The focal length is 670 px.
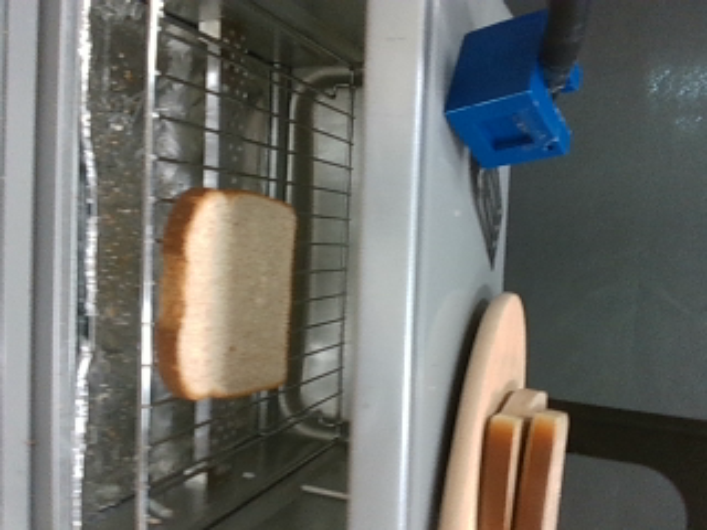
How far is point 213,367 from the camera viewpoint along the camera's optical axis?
1.040 ft

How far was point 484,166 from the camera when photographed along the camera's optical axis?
31.8 centimetres

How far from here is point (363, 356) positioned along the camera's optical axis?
0.28m

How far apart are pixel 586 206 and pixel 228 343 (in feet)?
1.18

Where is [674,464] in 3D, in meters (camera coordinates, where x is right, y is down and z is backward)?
(0.179, 0.116, -0.391)

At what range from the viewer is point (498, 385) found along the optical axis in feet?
1.15

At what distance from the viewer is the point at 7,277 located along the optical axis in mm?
302

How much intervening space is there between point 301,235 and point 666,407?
12.65 inches

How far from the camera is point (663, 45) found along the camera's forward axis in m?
0.54

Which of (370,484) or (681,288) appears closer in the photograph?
(370,484)

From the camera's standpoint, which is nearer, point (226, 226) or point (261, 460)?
point (226, 226)

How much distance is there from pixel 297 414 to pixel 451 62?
308 millimetres

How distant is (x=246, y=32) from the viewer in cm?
40.8

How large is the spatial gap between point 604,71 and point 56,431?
18.97 inches

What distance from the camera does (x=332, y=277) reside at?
51.9 centimetres

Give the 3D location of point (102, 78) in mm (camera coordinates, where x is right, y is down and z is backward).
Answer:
(-134, -94, -348)

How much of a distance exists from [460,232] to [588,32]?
12.75 inches

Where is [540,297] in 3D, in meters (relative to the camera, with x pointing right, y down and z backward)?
(0.151, 0.030, -0.581)

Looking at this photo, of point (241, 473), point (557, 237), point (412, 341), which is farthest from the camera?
point (557, 237)

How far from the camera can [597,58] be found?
1.849ft

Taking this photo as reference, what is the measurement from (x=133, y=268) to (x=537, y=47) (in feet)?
0.79

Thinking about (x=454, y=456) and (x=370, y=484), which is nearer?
(x=370, y=484)

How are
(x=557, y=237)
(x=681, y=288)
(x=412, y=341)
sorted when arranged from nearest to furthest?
(x=412, y=341), (x=681, y=288), (x=557, y=237)
